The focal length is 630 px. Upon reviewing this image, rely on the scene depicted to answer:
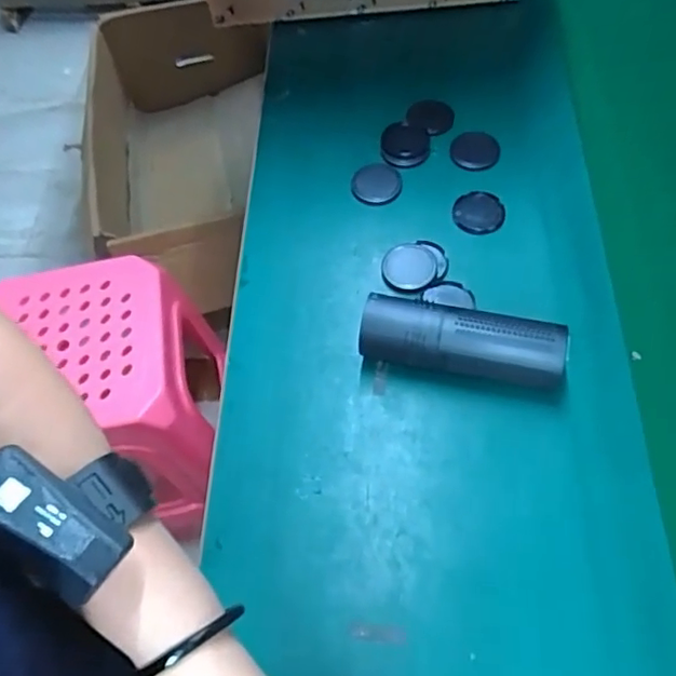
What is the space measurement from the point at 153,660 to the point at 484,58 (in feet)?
2.424

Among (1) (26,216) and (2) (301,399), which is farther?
(1) (26,216)

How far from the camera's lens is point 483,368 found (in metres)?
0.514

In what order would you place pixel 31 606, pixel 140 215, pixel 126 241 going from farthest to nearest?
pixel 140 215
pixel 126 241
pixel 31 606

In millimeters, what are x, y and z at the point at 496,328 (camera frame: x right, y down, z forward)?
(128, -7, 508)

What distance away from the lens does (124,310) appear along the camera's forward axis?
935 mm

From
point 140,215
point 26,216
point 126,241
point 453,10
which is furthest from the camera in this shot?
point 26,216

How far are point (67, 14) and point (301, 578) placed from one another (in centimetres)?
210.2

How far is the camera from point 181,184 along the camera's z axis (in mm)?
1531

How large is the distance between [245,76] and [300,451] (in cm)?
128.8

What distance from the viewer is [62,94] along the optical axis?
1.953m

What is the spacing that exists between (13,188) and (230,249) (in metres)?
0.951

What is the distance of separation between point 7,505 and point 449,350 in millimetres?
344

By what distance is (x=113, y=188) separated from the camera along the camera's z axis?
1361 mm

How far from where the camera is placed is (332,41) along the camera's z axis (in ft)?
2.585

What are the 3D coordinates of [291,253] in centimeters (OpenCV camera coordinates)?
(-4.6, -8.3, 61.9)

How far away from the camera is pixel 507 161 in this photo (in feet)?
2.180

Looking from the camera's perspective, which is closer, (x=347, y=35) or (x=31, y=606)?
(x=31, y=606)

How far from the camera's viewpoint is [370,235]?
619mm

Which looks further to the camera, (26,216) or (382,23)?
(26,216)

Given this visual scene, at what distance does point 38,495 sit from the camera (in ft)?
0.847

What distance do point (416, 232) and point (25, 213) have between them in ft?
4.487

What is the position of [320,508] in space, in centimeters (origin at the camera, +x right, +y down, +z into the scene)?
(-1.4, 13.3, 49.3)
